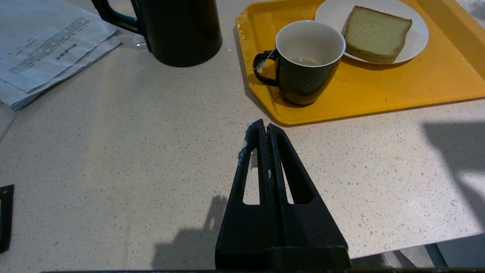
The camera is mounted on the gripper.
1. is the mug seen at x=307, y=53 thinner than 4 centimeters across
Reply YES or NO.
NO.
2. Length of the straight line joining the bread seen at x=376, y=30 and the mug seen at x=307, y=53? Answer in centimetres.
Around 17 centimeters.
